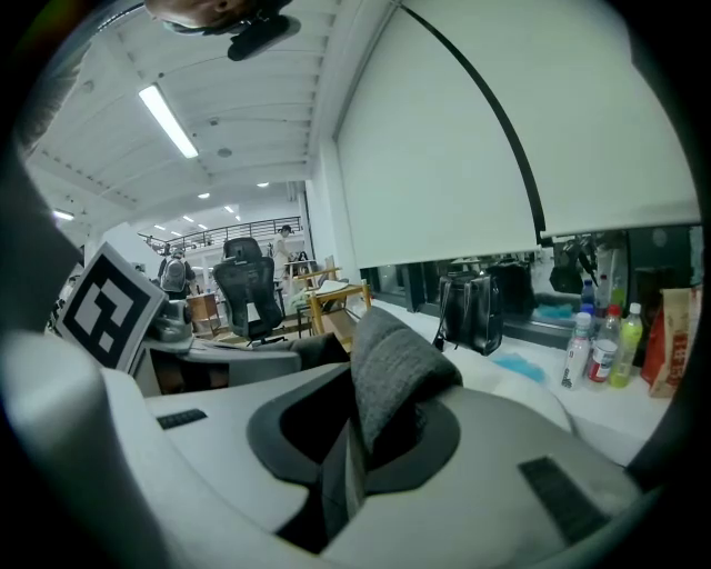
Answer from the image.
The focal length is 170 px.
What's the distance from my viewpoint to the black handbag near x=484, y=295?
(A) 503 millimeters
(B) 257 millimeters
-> (A) 503 millimeters
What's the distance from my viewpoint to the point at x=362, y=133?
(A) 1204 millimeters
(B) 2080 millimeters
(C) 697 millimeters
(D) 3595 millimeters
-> (A) 1204 millimeters
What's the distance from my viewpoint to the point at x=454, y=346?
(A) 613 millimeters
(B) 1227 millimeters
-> (A) 613 millimeters
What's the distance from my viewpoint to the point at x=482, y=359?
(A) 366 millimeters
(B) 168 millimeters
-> (A) 366 millimeters
